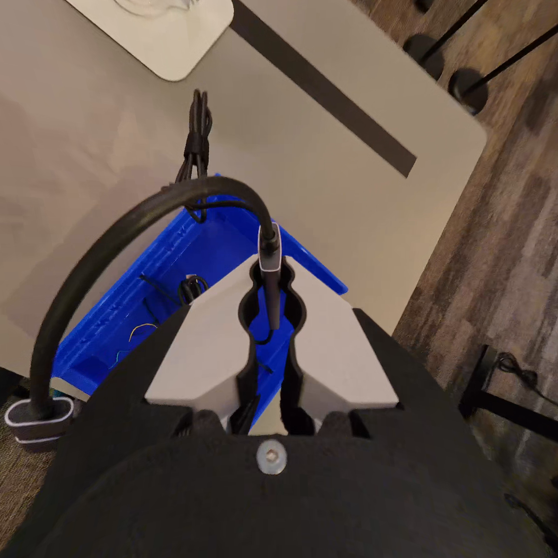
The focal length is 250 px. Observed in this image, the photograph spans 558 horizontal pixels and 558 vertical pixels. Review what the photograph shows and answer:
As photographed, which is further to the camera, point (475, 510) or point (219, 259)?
point (219, 259)

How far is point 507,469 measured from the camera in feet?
4.914

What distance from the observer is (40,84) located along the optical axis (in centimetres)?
32.0

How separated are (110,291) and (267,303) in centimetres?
19.8

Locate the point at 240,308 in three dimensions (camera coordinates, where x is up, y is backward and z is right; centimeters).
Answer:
(-1.1, -9.3, -1.5)

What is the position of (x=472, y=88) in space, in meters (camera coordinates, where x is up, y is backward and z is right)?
(0.969, -1.349, 0.980)

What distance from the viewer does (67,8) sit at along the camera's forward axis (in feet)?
1.081

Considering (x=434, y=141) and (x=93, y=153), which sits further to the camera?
(x=434, y=141)

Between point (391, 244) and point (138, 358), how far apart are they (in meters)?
0.469

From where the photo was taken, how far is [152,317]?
1.152ft

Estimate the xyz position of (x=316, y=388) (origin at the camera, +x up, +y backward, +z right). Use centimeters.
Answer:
(-2.9, -6.7, 1.0)

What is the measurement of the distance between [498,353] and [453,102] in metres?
1.485

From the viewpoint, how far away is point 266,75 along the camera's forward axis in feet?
1.328

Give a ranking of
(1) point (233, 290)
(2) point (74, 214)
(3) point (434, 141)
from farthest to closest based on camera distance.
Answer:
1. (3) point (434, 141)
2. (2) point (74, 214)
3. (1) point (233, 290)

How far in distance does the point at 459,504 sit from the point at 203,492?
0.146 feet

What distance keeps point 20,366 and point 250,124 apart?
0.463m

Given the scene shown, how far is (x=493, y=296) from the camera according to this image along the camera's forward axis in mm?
1462

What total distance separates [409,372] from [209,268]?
0.336 meters

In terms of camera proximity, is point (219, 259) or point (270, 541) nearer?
point (270, 541)

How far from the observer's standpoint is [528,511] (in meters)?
1.427

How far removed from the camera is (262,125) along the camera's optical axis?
1.320 feet

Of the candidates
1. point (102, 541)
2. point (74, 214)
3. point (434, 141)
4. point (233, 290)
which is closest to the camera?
point (102, 541)

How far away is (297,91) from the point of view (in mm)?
419
